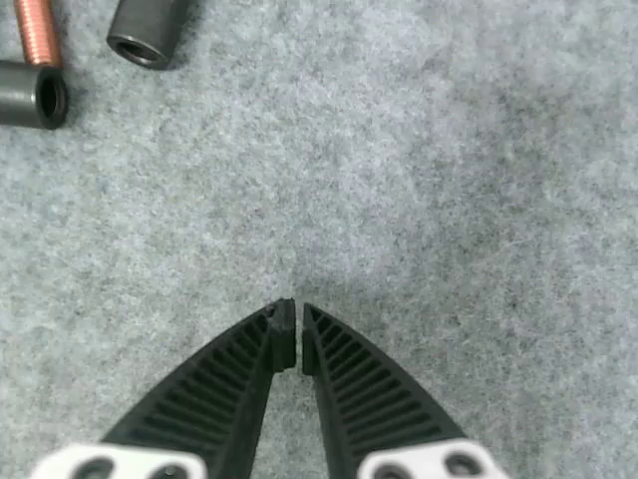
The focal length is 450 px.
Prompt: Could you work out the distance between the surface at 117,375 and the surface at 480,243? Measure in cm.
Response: 11.8

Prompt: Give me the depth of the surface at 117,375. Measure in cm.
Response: 13.1

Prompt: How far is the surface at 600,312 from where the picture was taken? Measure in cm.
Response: 14.7

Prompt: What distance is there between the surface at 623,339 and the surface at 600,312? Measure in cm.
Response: 1.2

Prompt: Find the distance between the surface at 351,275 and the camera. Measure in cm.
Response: 14.0

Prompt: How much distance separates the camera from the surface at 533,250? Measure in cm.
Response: 14.6

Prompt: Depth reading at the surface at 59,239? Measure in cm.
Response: 13.3

